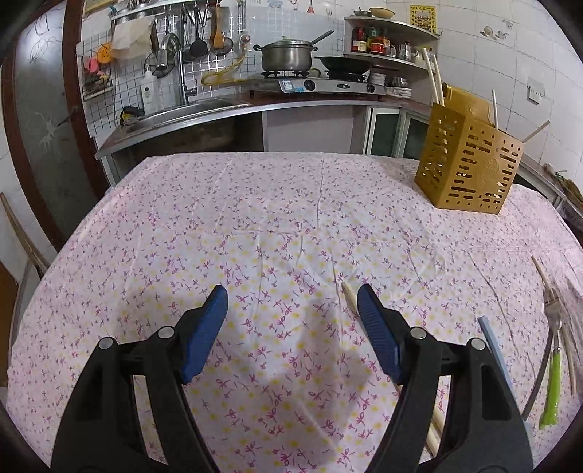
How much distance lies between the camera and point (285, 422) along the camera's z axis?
0.301 feet

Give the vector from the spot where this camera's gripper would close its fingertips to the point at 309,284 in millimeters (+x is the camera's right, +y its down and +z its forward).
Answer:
(14, 4, 35)

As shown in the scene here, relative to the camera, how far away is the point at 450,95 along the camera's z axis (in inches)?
8.30

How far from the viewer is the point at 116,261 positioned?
6.73 inches

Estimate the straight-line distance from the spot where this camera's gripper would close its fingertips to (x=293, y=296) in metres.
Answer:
0.030

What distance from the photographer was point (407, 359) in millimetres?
62

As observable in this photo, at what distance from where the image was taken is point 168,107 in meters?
0.926

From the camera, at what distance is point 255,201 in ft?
0.805

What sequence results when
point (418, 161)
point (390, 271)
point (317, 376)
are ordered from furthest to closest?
1. point (418, 161)
2. point (390, 271)
3. point (317, 376)

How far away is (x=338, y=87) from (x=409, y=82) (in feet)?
3.455

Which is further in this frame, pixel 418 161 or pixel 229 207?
pixel 418 161

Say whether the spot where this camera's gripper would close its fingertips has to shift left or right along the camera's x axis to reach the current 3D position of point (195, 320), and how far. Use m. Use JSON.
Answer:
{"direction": "left", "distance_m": 0.039}

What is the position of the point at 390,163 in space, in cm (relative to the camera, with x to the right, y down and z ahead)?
(16.5, -11.5, 33.8)

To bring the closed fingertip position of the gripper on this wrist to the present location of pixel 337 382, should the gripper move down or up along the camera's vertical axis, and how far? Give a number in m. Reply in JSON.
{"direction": "down", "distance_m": 0.055}

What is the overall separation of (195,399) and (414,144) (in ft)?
4.959

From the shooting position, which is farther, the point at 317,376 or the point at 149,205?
the point at 149,205

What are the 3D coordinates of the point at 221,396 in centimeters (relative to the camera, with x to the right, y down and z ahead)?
(-4.1, 9.6, 10.1)

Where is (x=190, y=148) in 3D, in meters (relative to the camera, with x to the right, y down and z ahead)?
(-0.377, -0.315, 0.744)

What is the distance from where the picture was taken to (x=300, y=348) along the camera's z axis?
128mm

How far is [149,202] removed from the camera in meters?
0.243

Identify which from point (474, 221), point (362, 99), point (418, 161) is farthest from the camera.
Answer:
point (362, 99)

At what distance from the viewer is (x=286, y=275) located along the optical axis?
17.2 cm

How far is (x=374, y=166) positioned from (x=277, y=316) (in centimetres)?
27.6

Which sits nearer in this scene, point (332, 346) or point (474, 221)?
point (332, 346)

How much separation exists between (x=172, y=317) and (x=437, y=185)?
1.058 feet

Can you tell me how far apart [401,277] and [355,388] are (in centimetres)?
10.0

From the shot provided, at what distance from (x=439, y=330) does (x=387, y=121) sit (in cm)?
131.0
